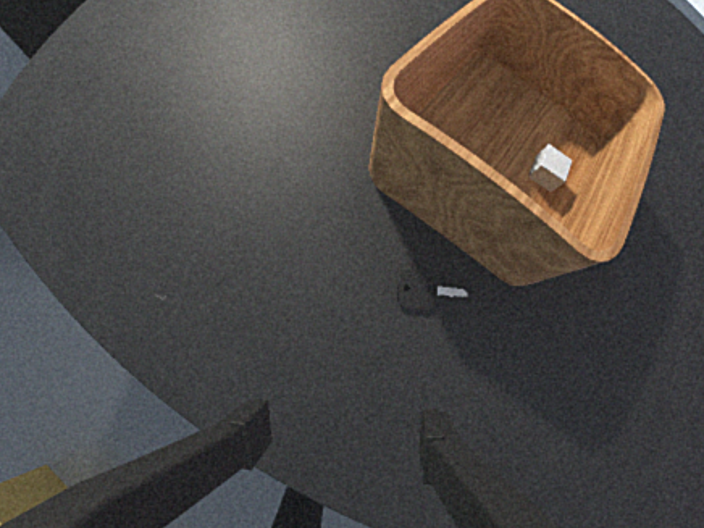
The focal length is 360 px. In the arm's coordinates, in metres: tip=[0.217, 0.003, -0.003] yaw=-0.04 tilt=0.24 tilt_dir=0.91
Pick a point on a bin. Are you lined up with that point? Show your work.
Bin: at (507, 123)
Spot straight below the gripper: (344, 395)
Error right in the picture ~ 0.116 m
Error up in the picture ~ 0.202 m
Picture right, in the arm's axes = (cos(yaw), sin(yaw)) = (cos(-0.04), sin(-0.04)) = (0.999, -0.040)
Picture up, in the arm's axes = (-sin(yaw), cos(yaw)) = (0.040, 0.999)
Move = error right * picture right + error up * picture up = 0.116 * (0.999, -0.040) + 0.202 * (0.040, 0.999) = (0.124, 0.197) m
Goal = tip + move = (0.217, 0.003) + (0.124, 0.197) = (0.341, 0.200) m
Distance to move = sqrt(0.124**2 + 0.197**2) = 0.233 m
Lined up (within 0.02 m)? 0.233 >= 0.02, so no
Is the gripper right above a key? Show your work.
Key: at (422, 289)
Spot straight below the gripper: (344, 395)
Error right in the picture ~ 0.046 m
Error up in the picture ~ 0.067 m
Picture right, in the arm's axes = (cos(yaw), sin(yaw)) = (cos(-0.04), sin(-0.04)) = (0.999, -0.040)
Picture up, in the arm's axes = (-sin(yaw), cos(yaw)) = (0.040, 0.999)
Move = error right * picture right + error up * picture up = 0.046 * (0.999, -0.040) + 0.067 * (0.040, 0.999) = (0.049, 0.065) m
Goal = tip + move = (0.217, 0.003) + (0.049, 0.065) = (0.266, 0.068) m
Distance to move = sqrt(0.049**2 + 0.065**2) = 0.081 m
Lined up (within 0.02 m)? 0.081 >= 0.02, so no
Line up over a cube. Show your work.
Cube: at (549, 168)
Spot straight below the gripper: (344, 395)
Error right in the picture ~ 0.135 m
Error up in the picture ~ 0.154 m
Picture right, in the arm's axes = (cos(yaw), sin(yaw)) = (cos(-0.04), sin(-0.04)) = (0.999, -0.040)
Picture up, in the arm's axes = (-sin(yaw), cos(yaw)) = (0.040, 0.999)
Move = error right * picture right + error up * picture up = 0.135 * (0.999, -0.040) + 0.154 * (0.040, 0.999) = (0.141, 0.148) m
Goal = tip + move = (0.217, 0.003) + (0.141, 0.148) = (0.358, 0.151) m
Distance to move = sqrt(0.141**2 + 0.148**2) = 0.204 m
Lined up before moving (within 0.02 m)? 0.204 >= 0.02, so no
